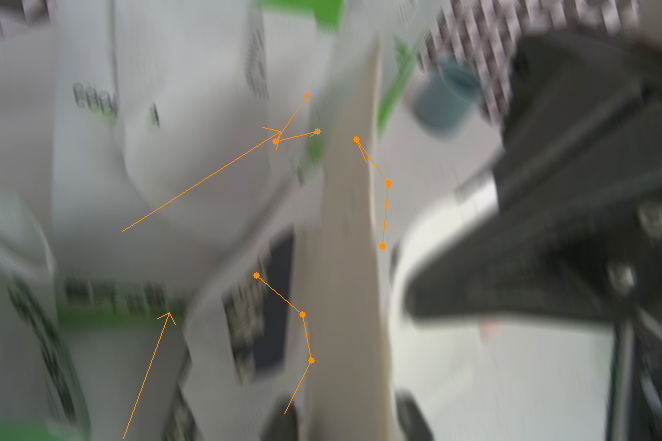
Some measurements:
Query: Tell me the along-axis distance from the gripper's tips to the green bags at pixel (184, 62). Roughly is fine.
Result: 5 inches
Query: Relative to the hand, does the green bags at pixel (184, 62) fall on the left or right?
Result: left
